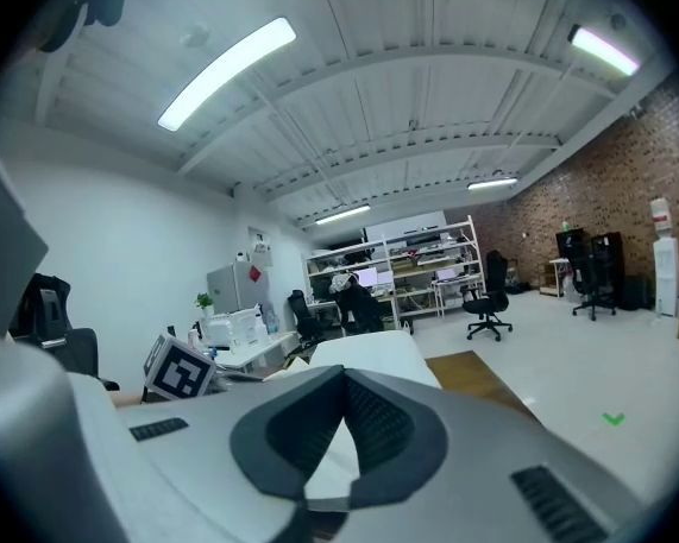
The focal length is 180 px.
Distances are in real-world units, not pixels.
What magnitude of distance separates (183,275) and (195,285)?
0.581ft

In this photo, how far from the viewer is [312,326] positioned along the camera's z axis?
2.713 m

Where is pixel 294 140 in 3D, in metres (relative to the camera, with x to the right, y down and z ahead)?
(-0.547, -1.584, 1.863)

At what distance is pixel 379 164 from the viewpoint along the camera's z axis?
2347 millimetres

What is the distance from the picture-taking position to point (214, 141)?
1.319 m

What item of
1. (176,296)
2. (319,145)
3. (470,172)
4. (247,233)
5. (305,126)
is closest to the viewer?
(176,296)

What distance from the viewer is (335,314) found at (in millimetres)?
3996

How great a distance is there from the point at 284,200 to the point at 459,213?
5678mm

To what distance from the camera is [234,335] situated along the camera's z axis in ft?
3.496

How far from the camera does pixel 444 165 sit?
2.723 meters

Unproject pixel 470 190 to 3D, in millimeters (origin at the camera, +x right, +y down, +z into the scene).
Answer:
(3139, -1991, 3530)

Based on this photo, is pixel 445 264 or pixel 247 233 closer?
pixel 247 233

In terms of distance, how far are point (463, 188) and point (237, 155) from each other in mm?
4266

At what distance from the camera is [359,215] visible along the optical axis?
4337 millimetres

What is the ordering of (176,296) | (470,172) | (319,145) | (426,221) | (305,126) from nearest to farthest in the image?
(176,296), (305,126), (319,145), (470,172), (426,221)

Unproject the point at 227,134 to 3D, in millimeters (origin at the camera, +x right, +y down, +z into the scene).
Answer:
(-1057, -1307, 1302)

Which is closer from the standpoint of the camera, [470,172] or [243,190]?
[243,190]

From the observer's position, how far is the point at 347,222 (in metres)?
4.440

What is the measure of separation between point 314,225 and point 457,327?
3984mm

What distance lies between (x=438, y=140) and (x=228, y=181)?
310.5 cm

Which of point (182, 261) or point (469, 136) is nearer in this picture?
point (182, 261)

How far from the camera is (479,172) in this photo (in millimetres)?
2930

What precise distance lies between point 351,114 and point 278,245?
7.417 ft
